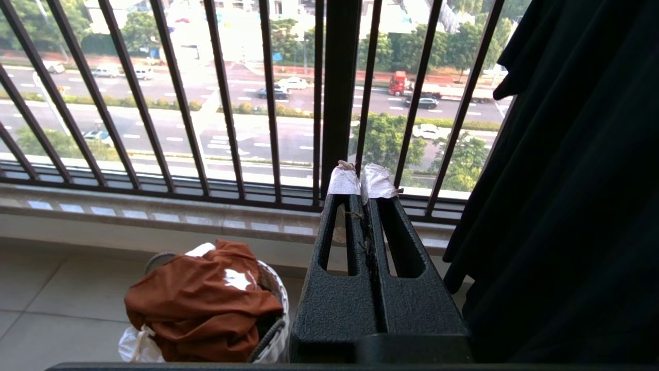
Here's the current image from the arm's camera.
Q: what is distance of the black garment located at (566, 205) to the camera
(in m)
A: approximately 0.383 meters
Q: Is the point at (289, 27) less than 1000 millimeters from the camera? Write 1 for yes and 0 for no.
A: 1
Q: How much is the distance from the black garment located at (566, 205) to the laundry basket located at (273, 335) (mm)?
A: approximately 670 millimeters
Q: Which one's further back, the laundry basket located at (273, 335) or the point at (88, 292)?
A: the point at (88, 292)
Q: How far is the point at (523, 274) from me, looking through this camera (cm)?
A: approximately 44.3 centimeters
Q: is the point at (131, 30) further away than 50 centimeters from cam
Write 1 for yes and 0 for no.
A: 1
